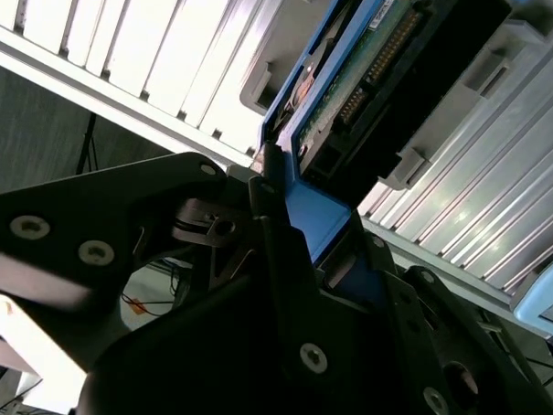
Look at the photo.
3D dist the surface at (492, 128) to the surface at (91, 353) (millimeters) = 420
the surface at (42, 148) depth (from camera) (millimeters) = 1231
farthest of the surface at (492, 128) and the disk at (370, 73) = surface at (492, 128)
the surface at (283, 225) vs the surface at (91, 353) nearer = surface at (91, 353)
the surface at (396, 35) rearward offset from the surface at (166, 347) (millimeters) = 47
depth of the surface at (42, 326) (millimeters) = 64
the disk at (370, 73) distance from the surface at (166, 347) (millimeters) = 97
